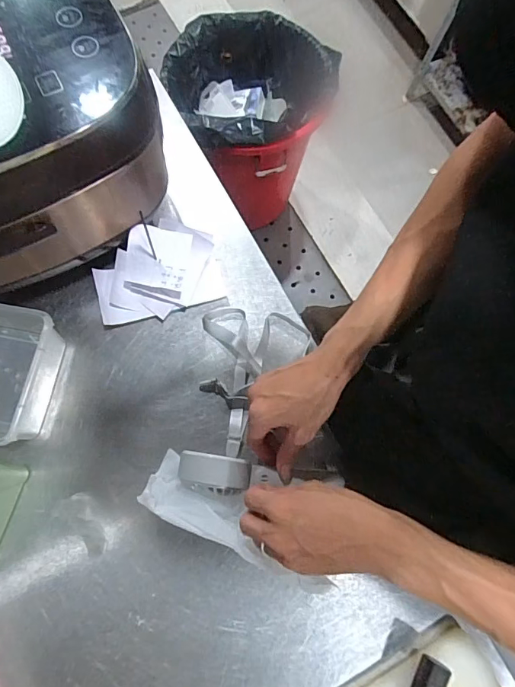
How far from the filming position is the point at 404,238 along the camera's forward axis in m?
0.426

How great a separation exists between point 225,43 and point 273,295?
958 mm

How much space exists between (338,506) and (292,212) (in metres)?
1.311

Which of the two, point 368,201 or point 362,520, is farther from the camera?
point 368,201

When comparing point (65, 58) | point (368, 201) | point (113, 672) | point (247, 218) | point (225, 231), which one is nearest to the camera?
point (65, 58)

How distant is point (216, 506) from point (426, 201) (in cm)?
37.3

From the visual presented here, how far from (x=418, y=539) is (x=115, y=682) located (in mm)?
372

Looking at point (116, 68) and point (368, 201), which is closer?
point (116, 68)

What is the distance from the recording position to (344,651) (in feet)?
1.649

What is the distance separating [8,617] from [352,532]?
0.395 metres

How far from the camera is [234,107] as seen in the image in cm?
125.5

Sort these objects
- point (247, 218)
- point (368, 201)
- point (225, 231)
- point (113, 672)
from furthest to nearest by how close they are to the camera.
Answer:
point (368, 201) → point (247, 218) → point (225, 231) → point (113, 672)

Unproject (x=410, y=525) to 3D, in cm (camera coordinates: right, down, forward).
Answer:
(12.8, 15.4, 38.0)

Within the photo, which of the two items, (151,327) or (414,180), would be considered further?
(414,180)

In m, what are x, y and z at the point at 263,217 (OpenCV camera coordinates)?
(0.016, -0.433, 1.470)

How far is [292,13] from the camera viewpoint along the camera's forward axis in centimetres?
177.7

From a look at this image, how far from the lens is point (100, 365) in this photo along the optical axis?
0.562 metres

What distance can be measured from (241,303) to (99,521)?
0.324 metres

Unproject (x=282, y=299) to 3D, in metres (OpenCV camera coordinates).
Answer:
(0.033, -0.061, 0.602)

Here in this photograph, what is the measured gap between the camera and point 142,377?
562 mm

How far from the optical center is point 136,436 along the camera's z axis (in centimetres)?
54.3

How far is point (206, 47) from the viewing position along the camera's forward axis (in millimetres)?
1152

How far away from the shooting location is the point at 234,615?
19.68 inches
